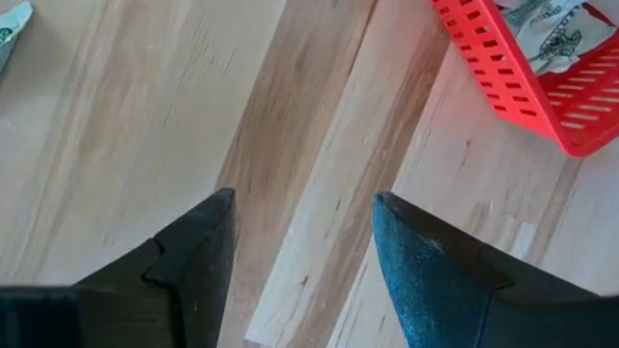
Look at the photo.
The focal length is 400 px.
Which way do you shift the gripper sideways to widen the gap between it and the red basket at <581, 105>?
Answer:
Left.
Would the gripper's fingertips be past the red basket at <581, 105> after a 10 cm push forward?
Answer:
Yes.
